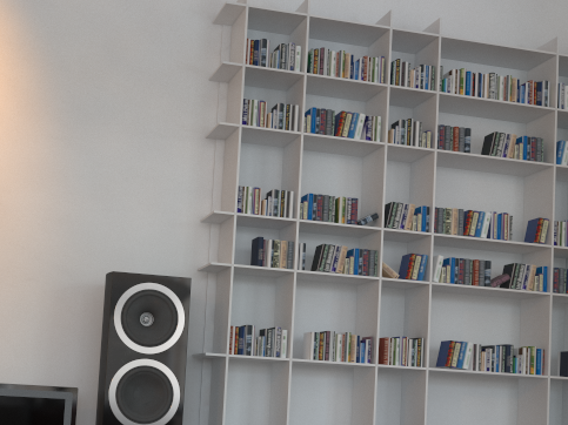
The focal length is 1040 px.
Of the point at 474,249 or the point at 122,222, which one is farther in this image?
the point at 474,249

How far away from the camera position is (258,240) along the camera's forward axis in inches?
150

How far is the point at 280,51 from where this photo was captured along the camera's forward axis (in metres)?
3.95

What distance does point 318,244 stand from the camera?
410cm

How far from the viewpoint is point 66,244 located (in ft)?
12.5

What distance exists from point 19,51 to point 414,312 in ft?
5.89

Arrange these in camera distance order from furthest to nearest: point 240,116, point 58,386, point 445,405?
point 445,405, point 240,116, point 58,386

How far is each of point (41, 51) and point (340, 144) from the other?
3.85 feet

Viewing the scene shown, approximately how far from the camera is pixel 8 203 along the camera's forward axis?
3769mm

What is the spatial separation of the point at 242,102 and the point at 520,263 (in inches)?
54.2

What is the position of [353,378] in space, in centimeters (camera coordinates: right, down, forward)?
(27, 65, 405)

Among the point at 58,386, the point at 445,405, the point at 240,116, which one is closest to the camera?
the point at 58,386

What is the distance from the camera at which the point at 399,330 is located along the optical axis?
13.6ft

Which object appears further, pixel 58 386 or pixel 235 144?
pixel 235 144

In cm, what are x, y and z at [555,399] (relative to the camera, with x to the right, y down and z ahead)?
(112, 78, 430)

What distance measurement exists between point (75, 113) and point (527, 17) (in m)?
1.97

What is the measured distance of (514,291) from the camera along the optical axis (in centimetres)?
407

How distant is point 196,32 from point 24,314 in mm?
1275

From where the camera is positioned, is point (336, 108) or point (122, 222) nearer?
point (122, 222)

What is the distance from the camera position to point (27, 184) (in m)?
3.80

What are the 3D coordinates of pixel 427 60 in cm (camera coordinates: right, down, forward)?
(57, -60, 422)

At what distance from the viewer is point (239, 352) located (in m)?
3.72

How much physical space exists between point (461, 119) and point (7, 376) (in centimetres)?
210
